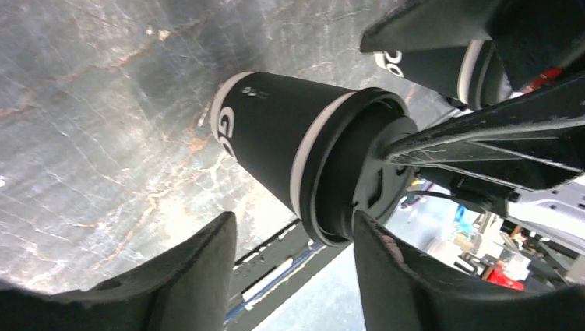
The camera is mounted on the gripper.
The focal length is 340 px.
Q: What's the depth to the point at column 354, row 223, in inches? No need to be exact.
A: That's 5 in.
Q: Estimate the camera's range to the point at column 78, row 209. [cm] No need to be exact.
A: Estimated at 19 cm.
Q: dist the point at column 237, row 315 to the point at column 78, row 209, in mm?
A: Somewhere around 213 mm.
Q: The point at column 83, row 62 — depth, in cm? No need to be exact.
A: That's 17 cm.
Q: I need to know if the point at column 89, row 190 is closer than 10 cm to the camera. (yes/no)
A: no
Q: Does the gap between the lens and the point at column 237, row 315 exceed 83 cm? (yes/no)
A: no
